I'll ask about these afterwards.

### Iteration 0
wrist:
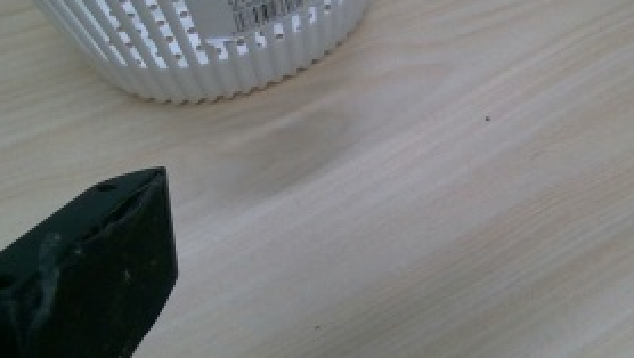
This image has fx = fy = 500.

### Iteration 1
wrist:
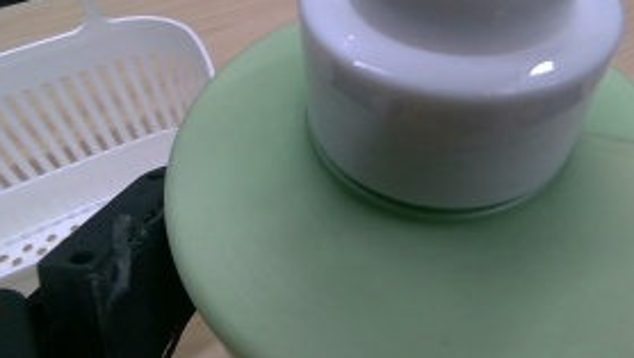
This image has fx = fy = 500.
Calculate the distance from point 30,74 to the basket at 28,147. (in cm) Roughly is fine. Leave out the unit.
4
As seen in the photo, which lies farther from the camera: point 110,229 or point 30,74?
point 30,74
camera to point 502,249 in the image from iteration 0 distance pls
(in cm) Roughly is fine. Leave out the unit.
19
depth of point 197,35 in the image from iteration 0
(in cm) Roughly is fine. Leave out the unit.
19
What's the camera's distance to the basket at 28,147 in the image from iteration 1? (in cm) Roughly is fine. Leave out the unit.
26
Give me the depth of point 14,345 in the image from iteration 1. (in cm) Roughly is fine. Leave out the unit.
6
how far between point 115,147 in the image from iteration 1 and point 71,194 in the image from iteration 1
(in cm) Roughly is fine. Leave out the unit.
4
